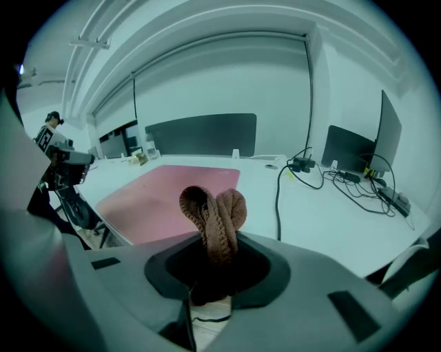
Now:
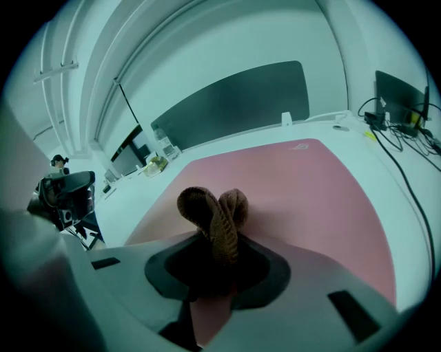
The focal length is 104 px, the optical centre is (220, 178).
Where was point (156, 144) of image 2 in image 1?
[144, 143]
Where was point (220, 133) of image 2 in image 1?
[190, 151]
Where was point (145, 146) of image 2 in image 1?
[134, 137]
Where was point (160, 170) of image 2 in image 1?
[140, 164]
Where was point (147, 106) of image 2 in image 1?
[148, 108]
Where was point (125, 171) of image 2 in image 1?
[109, 154]
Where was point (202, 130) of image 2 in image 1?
[179, 145]
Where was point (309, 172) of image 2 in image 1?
[213, 185]
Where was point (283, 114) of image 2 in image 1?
[234, 150]
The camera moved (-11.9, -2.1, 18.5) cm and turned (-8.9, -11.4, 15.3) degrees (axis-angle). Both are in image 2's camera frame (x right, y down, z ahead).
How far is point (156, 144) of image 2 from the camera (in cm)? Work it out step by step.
Same point in image 1: (144, 143)
Lens distortion: too large to triangulate
Depth by eye ≈ 98.3 cm
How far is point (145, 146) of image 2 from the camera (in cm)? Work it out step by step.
Same point in image 1: (134, 137)
Lens distortion: too large to triangulate
Depth by eye ≈ 173.0 cm
